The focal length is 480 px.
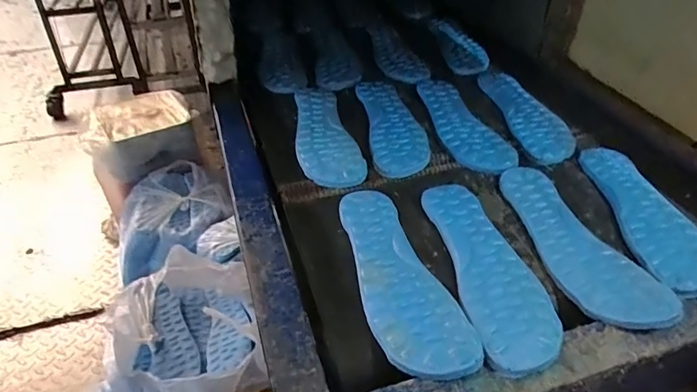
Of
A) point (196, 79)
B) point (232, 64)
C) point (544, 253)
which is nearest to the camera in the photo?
point (544, 253)

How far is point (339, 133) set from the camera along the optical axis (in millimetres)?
659

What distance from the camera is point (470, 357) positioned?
38.5 centimetres

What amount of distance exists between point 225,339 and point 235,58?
45.0 cm

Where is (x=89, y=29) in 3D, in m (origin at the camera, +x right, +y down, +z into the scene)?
(-1.163, -0.748, 2.171)

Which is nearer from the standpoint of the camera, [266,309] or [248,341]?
[266,309]

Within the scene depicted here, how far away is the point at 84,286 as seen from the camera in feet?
4.415

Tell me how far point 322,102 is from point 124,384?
521mm

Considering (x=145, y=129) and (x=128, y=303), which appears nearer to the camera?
(x=128, y=303)

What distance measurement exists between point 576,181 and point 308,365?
1.345ft

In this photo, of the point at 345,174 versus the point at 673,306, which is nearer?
the point at 673,306

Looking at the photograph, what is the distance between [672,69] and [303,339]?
758 millimetres

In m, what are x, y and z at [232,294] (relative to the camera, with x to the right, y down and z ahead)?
(-0.204, 0.172, 0.847)

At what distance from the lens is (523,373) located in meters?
0.386

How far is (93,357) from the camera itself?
3.891 feet

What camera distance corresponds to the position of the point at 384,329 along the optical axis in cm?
41.8

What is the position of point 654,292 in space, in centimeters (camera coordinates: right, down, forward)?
(28.0, 8.8, 44.2)

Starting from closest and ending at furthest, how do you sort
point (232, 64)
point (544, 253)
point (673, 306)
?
point (673, 306)
point (544, 253)
point (232, 64)

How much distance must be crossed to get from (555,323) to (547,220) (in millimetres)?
151

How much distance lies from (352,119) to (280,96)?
0.128 metres

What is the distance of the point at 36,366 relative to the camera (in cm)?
117.0

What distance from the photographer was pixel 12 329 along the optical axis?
1225 millimetres

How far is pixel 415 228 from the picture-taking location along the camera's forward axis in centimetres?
52.6
